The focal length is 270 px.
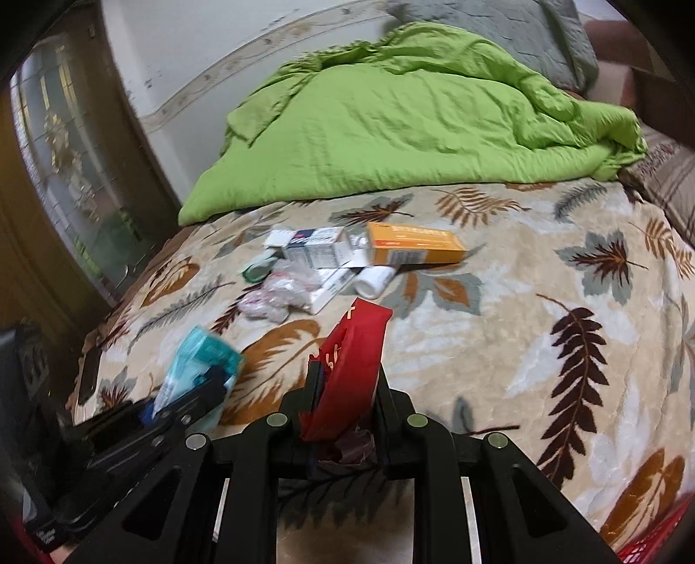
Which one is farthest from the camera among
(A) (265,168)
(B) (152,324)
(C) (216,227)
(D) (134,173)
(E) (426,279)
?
(D) (134,173)

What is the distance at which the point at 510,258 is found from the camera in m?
0.25

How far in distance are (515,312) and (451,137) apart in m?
0.43

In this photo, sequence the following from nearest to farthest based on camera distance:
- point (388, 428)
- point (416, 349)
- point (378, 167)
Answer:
point (388, 428), point (416, 349), point (378, 167)

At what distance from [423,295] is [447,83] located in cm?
56.6

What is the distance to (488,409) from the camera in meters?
0.15

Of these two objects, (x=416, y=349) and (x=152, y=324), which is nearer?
(x=416, y=349)

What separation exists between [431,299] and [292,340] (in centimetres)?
14.6

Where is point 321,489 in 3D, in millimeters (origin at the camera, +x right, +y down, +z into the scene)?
(-15, 130, 149)

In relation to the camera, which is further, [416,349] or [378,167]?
[378,167]

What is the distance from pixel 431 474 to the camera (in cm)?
5.3

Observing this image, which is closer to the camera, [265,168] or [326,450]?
[326,450]

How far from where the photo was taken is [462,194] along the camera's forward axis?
395mm

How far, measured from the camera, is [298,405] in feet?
0.29

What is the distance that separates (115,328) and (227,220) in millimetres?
386

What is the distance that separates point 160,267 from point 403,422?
69.8cm

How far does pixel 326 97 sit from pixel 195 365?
0.66m

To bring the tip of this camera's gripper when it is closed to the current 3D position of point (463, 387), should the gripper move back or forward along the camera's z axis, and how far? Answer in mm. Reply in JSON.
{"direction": "forward", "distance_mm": 45}

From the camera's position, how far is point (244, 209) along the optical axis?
62.5 cm

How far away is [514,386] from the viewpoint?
0.16 meters

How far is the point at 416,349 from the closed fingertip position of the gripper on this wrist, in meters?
0.10

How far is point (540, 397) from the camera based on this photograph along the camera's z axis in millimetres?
143

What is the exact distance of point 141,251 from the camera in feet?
2.88

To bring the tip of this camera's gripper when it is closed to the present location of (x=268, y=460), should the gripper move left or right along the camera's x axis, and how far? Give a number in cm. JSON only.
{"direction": "left", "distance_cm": 2.1}

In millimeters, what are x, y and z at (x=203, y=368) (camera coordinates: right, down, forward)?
(-93, 45, 155)

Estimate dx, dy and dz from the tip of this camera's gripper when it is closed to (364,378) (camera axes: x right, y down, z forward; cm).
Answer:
(0.6, -1.0, -4.2)

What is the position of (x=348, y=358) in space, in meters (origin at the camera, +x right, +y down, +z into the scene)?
(0.002, 0.020, 0.088)
